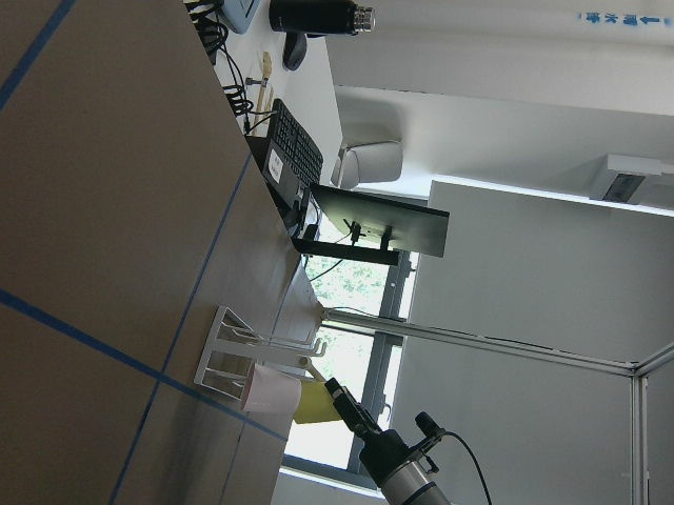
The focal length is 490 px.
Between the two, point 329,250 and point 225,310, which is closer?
point 225,310

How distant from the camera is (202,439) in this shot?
844 millimetres

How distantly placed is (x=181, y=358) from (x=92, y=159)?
0.348m

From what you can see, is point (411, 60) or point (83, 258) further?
point (411, 60)

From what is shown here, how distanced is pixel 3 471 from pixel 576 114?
241.1 centimetres

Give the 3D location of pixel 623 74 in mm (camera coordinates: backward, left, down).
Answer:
(-2196, -1290, -817)

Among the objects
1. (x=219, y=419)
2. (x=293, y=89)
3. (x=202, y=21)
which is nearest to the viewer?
(x=202, y=21)

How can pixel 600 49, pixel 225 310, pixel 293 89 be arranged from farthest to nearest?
pixel 600 49 → pixel 293 89 → pixel 225 310

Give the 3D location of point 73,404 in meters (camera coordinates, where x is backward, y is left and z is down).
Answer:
(-0.519, 0.281, 0.159)

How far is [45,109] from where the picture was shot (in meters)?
0.427

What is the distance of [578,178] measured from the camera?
2.628 meters

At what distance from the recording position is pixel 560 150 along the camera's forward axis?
2467mm

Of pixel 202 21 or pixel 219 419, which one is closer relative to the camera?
pixel 202 21

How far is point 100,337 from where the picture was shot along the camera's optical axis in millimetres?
545

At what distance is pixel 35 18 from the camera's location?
402 mm

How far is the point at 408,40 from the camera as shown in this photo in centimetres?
242.2

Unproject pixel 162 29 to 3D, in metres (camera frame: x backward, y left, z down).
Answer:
(-0.565, 0.202, -0.261)

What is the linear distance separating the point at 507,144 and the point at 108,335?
2.360 metres

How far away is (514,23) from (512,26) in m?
0.019

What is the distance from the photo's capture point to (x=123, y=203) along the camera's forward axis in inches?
21.62

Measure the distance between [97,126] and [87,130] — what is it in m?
0.013

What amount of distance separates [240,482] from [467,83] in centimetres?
198.1

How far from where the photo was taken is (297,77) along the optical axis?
1289 millimetres
